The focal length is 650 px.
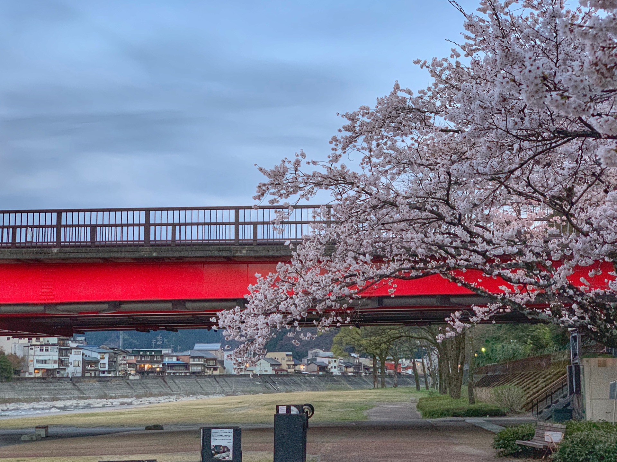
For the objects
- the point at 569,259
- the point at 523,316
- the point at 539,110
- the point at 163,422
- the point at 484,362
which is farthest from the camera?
the point at 484,362

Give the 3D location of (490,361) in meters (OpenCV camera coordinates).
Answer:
(14.66, 10.56, 52.25)

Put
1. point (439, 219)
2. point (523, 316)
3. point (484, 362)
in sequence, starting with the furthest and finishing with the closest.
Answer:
1. point (484, 362)
2. point (523, 316)
3. point (439, 219)

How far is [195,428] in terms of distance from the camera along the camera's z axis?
28.9 meters

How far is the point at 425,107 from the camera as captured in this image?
12969mm

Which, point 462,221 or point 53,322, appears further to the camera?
point 53,322

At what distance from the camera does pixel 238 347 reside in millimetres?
15852

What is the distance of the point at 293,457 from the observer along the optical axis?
42.2 ft

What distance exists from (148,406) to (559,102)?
5666 centimetres

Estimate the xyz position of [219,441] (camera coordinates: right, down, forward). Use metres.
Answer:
(-1.59, 3.77, 11.61)

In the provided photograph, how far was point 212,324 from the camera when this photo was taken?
30016 mm

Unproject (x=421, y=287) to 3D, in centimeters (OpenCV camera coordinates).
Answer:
(377, 188, 2166)

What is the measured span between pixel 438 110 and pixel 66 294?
1471 centimetres

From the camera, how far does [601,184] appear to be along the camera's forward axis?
42.5 ft

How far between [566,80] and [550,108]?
33.9 inches

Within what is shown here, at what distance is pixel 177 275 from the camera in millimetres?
22016

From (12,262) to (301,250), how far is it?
11.3 metres

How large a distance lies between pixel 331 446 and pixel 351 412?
69.5ft

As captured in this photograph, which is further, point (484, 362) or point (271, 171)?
point (484, 362)

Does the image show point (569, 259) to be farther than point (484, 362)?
No

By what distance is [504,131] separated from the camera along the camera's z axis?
7.76 metres

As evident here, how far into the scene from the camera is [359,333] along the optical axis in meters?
46.5

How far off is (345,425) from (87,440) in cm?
1057
